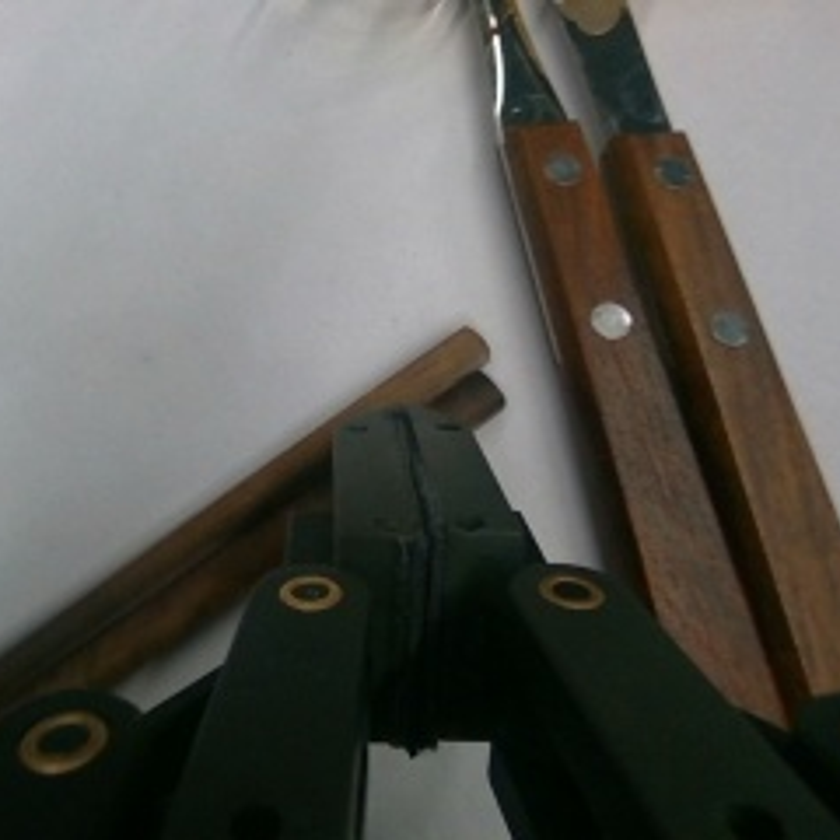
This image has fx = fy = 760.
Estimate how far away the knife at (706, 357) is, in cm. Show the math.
Physical span ≈ 1.5 cm
Edges: (672, 370), (764, 337)
Apparent span = sqrt((764 - 672)^2 + (370 - 337)^2) = 98 px
Distance = focal length * physical span / apparent span = 760 * 1.5 / 98 = 11.6 cm
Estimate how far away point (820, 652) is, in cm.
9.8
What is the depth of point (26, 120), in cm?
13.2
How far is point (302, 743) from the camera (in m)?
0.053
